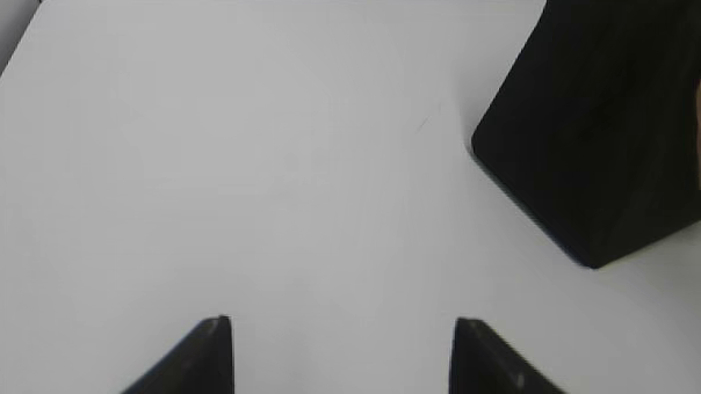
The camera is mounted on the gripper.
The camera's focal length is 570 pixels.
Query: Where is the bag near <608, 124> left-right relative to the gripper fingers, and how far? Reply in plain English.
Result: Roughly 7.1 inches to the right for the bag near <608, 124>.
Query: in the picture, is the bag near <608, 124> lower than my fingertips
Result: No.
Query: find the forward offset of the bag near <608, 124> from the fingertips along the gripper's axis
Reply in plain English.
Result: Approx. 10.7 inches.
